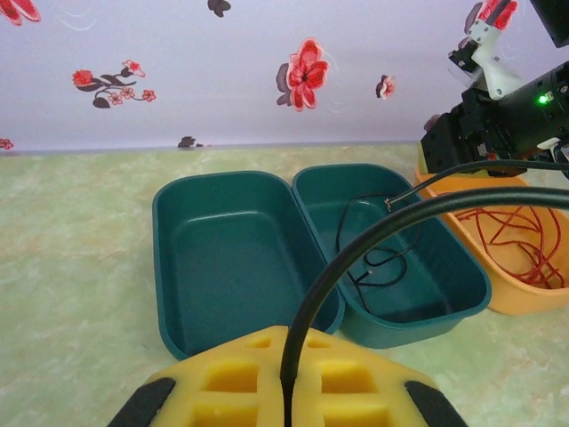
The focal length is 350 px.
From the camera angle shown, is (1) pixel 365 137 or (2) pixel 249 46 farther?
(1) pixel 365 137

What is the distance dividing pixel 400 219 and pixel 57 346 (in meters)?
0.374

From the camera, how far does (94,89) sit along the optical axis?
532 mm

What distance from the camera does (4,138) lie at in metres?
0.551

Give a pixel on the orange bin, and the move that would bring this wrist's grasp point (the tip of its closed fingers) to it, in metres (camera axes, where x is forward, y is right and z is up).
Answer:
(520,302), offset (0.279, 0.255, -0.067)

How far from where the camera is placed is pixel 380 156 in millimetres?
635

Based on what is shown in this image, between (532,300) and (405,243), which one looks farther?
(405,243)

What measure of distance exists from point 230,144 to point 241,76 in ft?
0.410

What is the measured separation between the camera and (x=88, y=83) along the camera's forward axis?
0.524m

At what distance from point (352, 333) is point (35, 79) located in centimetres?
55.8

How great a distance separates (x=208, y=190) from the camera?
44.3 cm

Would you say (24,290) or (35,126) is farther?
(35,126)

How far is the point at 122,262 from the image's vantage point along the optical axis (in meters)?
0.404

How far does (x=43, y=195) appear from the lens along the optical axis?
474 millimetres

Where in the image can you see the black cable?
(356, 240)

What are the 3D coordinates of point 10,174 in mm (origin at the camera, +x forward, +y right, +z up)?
(498, -395, 55)

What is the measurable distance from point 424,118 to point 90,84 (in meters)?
0.601

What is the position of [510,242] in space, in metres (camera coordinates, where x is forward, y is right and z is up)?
(0.488, 0.319, -0.041)

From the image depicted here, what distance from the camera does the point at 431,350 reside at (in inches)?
14.19
